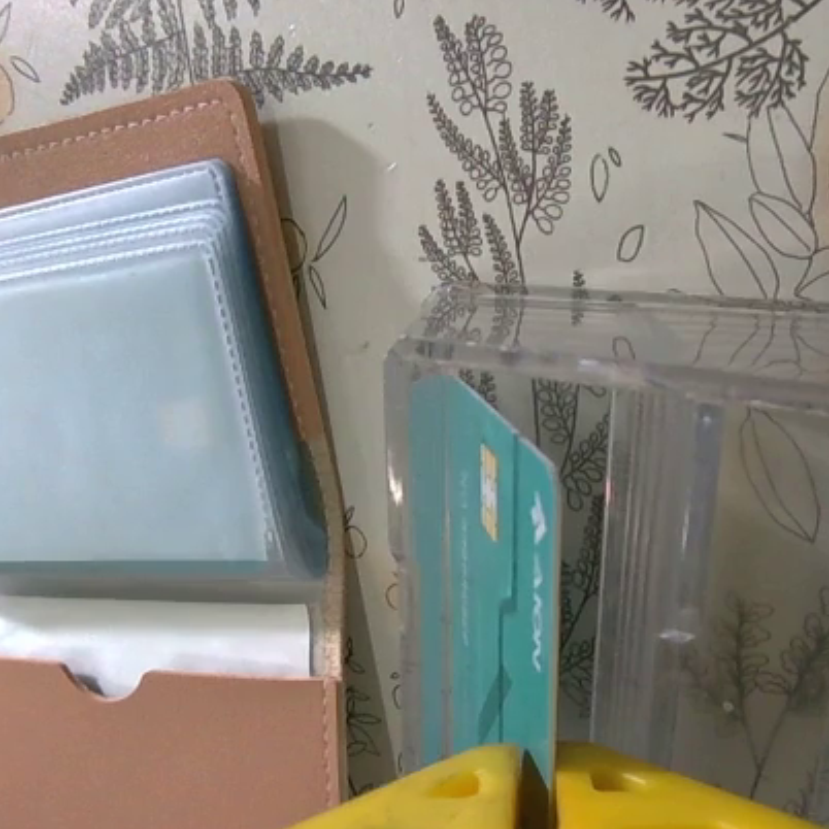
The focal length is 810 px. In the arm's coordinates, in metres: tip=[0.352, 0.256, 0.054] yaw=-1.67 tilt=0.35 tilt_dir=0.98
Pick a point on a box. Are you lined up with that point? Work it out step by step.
Box: pixel (788, 516)
Where the gripper would land: (611, 623)
Gap right in the picture ≈ 0.026 m
Gap up in the picture ≈ 0.022 m
Picture right, in the arm's axes = (cos(yaw), sin(yaw)) = (cos(-1.67), sin(-1.67)) = (-0.099, -0.995)
Picture up, in the arm's axes = (-sin(yaw), cos(yaw)) = (0.995, -0.099)
Move = gap right · picture right + gap up · picture up = 0.026 · (-0.099, -0.995) + 0.022 · (0.995, -0.099) = (0.019, -0.028) m
New position = tip + move = (0.352, 0.256) + (0.019, -0.028) = (0.371, 0.228) m
Length of the move = √(0.019² + (-0.028)²) = 0.034 m
Lined up (within 0.02 m)? 0.034 ≥ 0.02, so no
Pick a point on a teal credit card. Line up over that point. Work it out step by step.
Teal credit card: pixel (531, 599)
Where the gripper would land: (611, 623)
Gap right in the picture ≈ 0.001 m
Gap up in the picture ≈ 0.025 m
Picture right, in the arm's axes = (cos(yaw), sin(yaw)) = (cos(-1.67), sin(-1.67)) = (-0.099, -0.995)
Picture up, in the arm's axes = (-sin(yaw), cos(yaw)) = (0.995, -0.099)
Move = gap right · picture right + gap up · picture up = 0.001 · (-0.099, -0.995) + 0.025 · (0.995, -0.099) = (0.025, -0.003) m
New position = tip + move = (0.352, 0.256) + (0.025, -0.003) = (0.377, 0.253) m
Length of the move = √(0.025² + (-0.003)²) = 0.025 m
Already lined up (within 0.02 m)? 0.025 ≥ 0.02, so no
